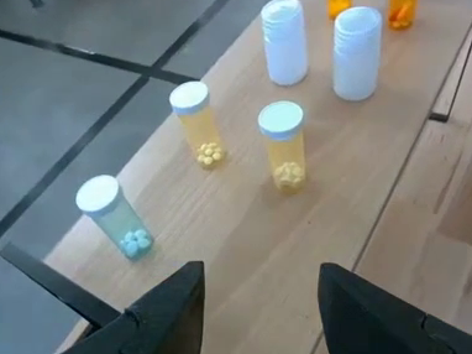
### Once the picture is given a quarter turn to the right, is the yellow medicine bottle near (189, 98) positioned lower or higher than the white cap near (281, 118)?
higher

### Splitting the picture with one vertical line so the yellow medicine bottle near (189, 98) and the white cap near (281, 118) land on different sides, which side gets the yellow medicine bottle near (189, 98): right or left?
left

